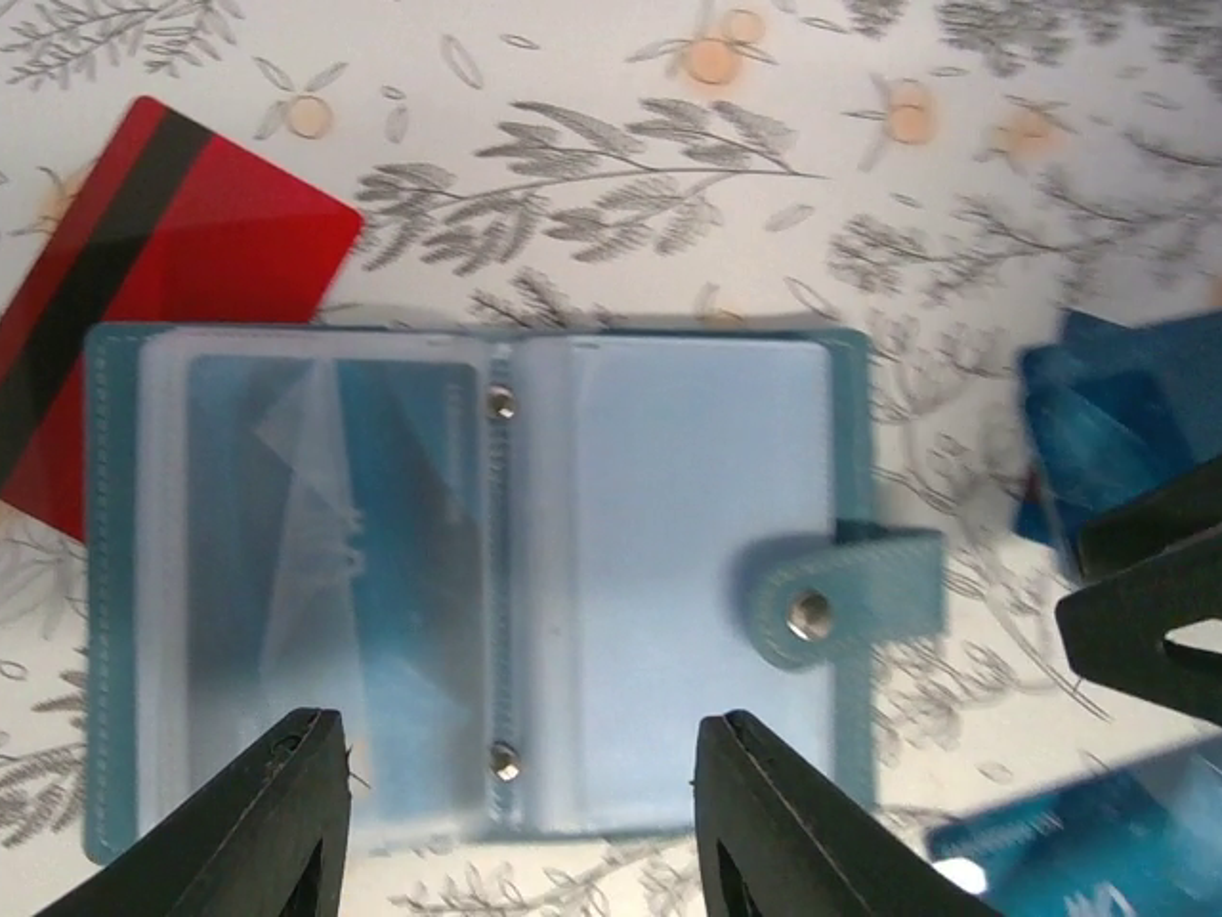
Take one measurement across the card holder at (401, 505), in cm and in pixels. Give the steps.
Actual size ≈ 16.1 cm
Opposite edges: (94, 593), (942, 593)
Size in pixels = 942 − 94 = 848 px
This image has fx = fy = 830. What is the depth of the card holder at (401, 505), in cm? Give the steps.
Depth = focal length × actual size ÷ size in pixels = 830 × 16.1 ÷ 848 = 15.8 cm
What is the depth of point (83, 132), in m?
0.17
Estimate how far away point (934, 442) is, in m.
0.18
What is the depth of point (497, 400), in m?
0.16
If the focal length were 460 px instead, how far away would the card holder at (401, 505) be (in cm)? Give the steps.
Depth = focal length × actual size ÷ size in pixels = 460 × 16.1 ÷ 848 = 8.7 cm
